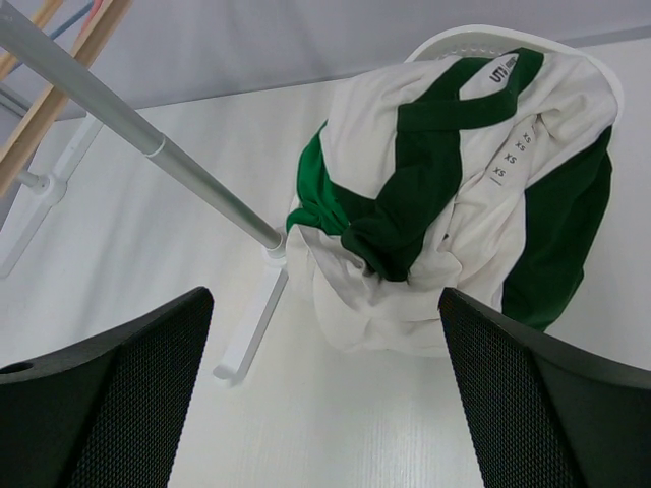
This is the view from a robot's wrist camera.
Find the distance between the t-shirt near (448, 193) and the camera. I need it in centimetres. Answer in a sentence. Its depth is about 33.9 cm.
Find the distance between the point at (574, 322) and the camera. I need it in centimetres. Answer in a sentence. Its depth is about 40.7 cm.
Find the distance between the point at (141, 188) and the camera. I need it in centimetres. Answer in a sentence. Its depth is about 67.8 cm.
